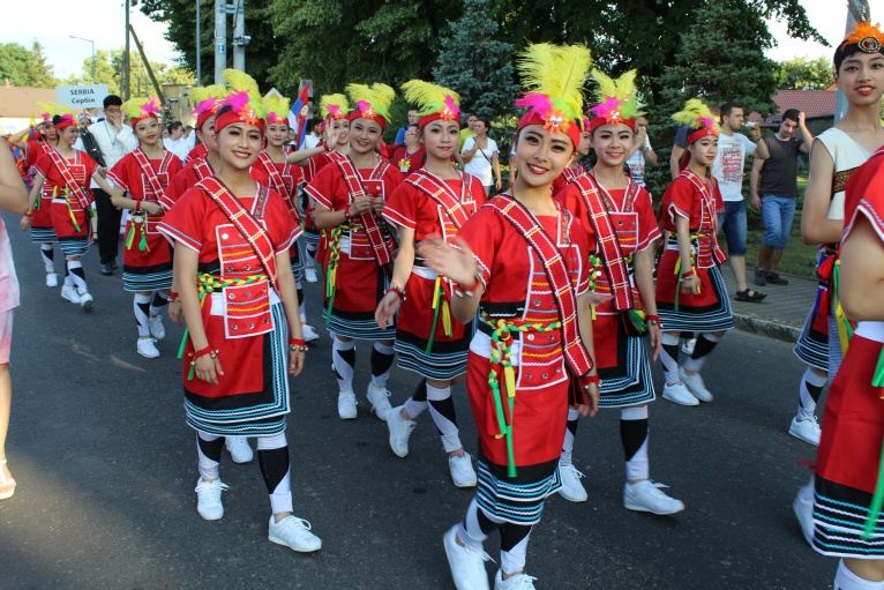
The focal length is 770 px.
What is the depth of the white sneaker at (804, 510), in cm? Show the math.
Edge pixels: (811, 477), (810, 544)
Real span across the view ~ 33.7 cm
Span in the image = sqrt((811 - 810)**2 + (544 - 477)**2) = 67 px
Depth = focal length * real span / span in the image = 770 * 33.7 / 67 = 387.3 cm
